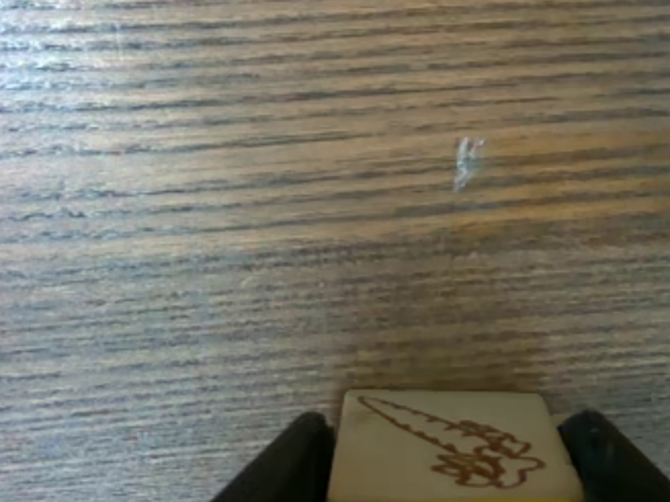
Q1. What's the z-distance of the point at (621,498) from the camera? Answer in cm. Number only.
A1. 6.8

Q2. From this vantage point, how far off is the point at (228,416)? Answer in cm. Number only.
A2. 11.0

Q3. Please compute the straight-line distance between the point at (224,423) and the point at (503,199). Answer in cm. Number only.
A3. 5.5

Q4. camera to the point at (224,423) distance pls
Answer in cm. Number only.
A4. 11.0

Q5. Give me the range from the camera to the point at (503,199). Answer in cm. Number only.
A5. 9.7

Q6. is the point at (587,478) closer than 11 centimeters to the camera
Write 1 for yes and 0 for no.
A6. 1

